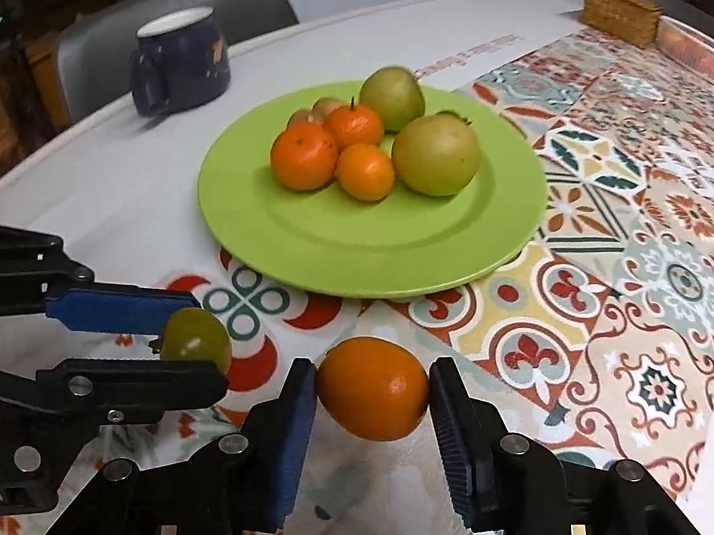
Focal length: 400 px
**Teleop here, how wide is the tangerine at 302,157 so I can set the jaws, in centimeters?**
4.0 cm

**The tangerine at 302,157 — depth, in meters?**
0.217 m

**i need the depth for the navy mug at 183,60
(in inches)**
11.5 in

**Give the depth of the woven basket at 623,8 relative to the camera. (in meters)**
0.564 m

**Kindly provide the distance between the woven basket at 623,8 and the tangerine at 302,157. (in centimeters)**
78.9 cm

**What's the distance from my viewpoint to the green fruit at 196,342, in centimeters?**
11.7 cm

